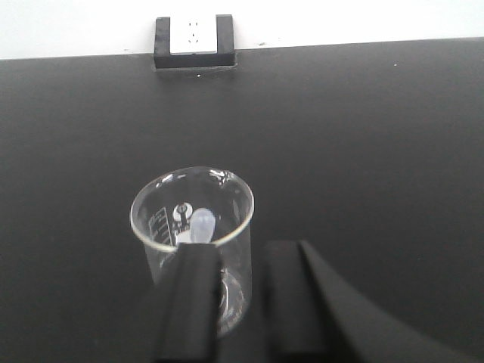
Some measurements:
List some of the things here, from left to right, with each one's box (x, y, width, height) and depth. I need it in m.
- clear plastic cup: [130, 166, 124, 171], 0.268 m
- black power outlet box: [154, 15, 81, 54], 0.668 m

